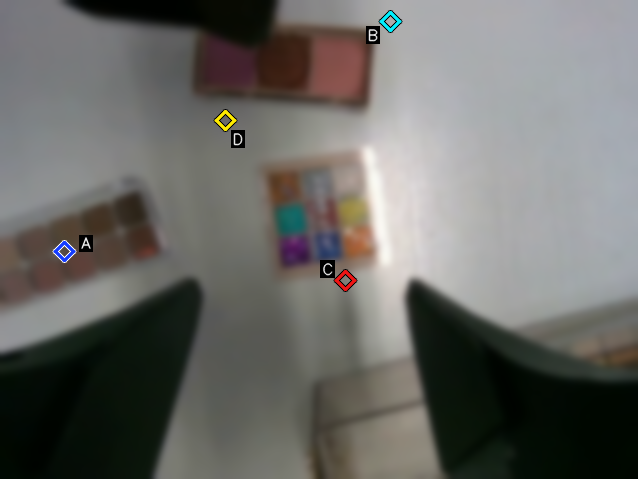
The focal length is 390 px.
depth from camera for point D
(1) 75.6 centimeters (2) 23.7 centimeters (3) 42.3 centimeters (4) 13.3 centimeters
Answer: 2
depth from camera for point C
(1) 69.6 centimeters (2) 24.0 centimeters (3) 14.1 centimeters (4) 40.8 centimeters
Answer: 2
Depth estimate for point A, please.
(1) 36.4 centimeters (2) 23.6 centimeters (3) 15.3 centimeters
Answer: 2
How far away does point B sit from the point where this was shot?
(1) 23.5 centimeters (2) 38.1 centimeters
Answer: 1
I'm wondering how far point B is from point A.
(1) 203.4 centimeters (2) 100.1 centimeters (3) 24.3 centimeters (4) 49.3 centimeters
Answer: 3
